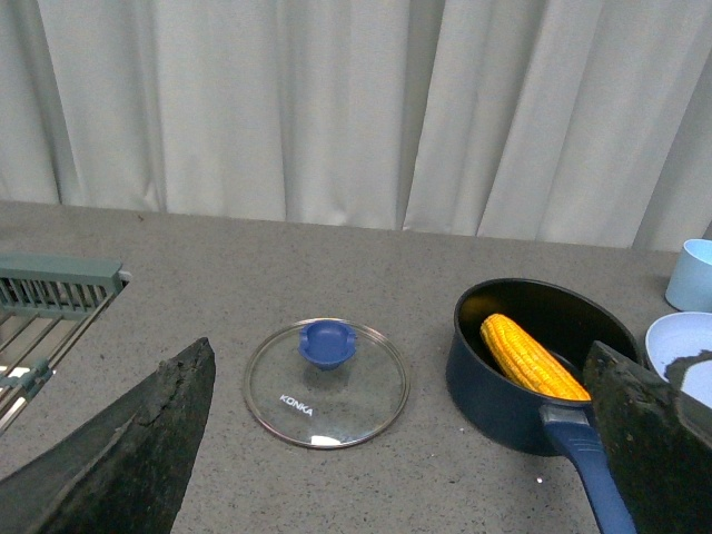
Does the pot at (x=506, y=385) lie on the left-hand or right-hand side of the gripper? right
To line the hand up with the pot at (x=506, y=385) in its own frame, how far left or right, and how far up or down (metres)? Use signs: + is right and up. (0.115, -0.196)
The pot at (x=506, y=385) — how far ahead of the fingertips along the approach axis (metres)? 0.192
